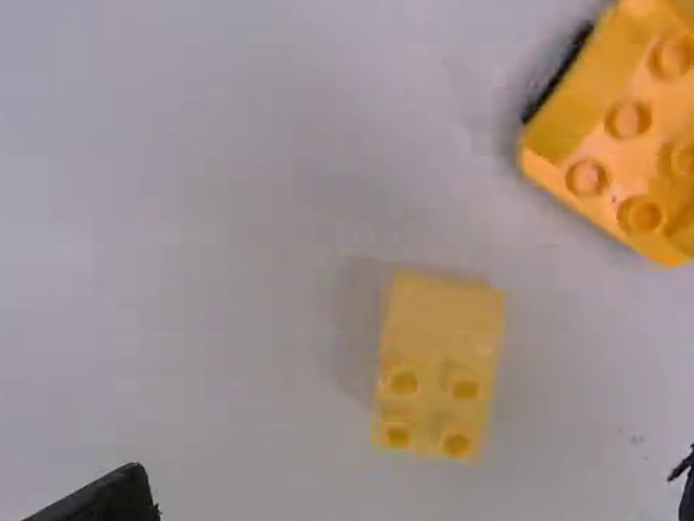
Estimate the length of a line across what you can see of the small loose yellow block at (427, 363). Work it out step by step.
Physical size ≈ 3.2 cm
Edges: (380, 357), (494, 373)
Size in the image = √((494 − 380)² + (373 − 357)²) = 115 px
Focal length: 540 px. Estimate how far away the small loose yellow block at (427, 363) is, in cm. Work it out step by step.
Distance from the camera = focal length × physical size / size in the image = 540 × 3.2 / 115 = 15.0 cm
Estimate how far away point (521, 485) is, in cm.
18.5
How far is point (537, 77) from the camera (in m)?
0.151
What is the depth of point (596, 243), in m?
0.162
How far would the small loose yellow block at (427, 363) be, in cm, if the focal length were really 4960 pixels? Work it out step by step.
Distance from the camera = focal length × physical size / size in the image = 4960 × 3.2 / 115 = 138.0 cm
